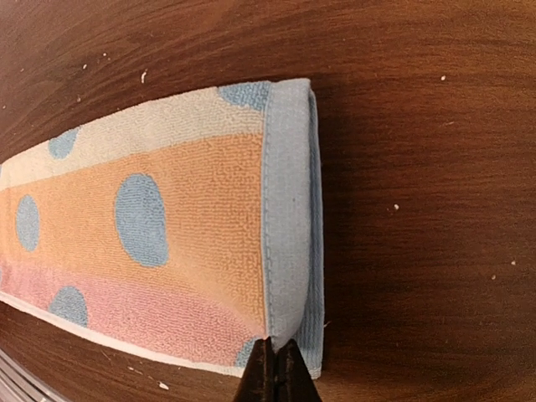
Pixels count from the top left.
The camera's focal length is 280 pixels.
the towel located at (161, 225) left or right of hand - left
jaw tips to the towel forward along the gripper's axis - 41 millimeters
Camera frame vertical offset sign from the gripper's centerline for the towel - up
